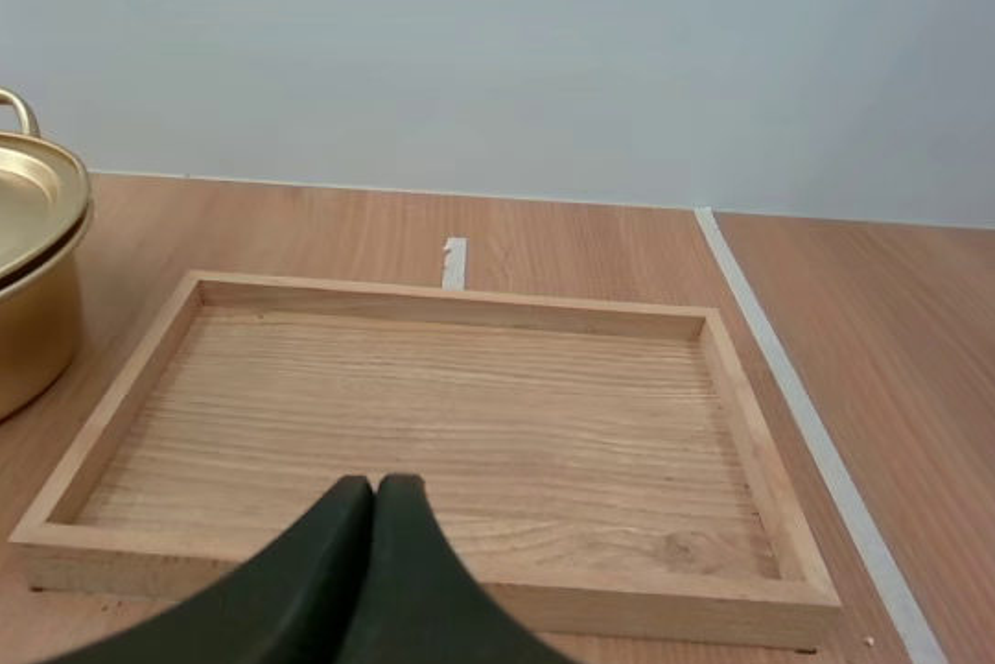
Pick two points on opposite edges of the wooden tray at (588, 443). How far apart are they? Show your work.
Physical span ≈ 26.0 cm
Opposite edges: (82, 430), (789, 481)
Span in pixels = √((789 − 82)² + (481 − 430)²) = 709 px
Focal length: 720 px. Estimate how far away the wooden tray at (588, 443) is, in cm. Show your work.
Depth = focal length × physical span ÷ span in pixels = 720 × 26.0 ÷ 709 = 26.4 cm
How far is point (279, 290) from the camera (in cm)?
34.7
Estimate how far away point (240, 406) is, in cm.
29.8
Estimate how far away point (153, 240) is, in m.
0.421
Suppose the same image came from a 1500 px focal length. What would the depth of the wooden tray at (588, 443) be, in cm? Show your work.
Depth = focal length × physical span ÷ span in pixels = 1500 × 26.0 ÷ 709 = 55.0 cm
